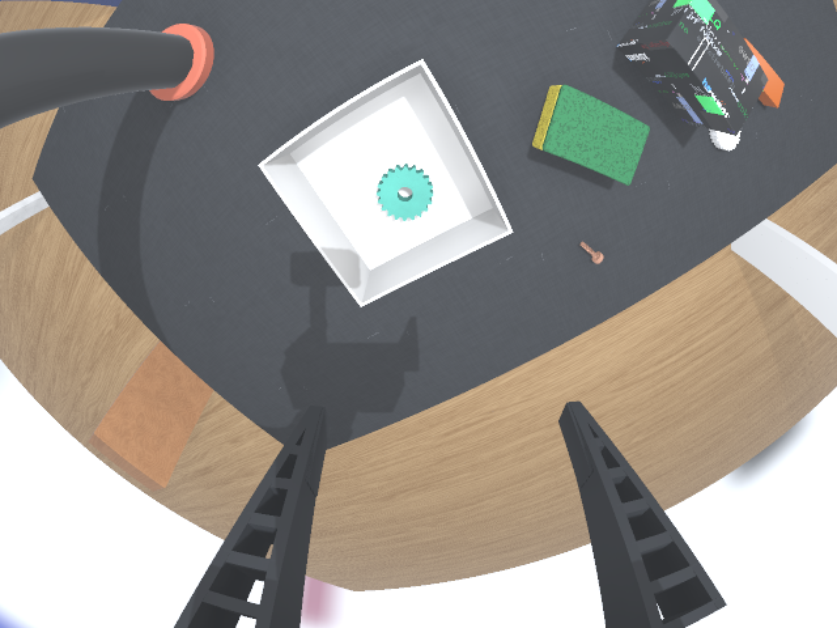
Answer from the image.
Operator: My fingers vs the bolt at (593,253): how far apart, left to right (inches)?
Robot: 7.8 in to the right or so.
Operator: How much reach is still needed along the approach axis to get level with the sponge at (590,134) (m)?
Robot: 0.252 m.
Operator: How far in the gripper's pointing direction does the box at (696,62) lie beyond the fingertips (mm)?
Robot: About 201 mm along the axis.
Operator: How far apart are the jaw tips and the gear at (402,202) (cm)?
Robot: That's about 26.5 cm.
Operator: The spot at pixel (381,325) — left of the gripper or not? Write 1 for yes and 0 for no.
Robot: 1
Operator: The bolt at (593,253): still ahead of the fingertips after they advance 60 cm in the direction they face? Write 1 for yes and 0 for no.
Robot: 0
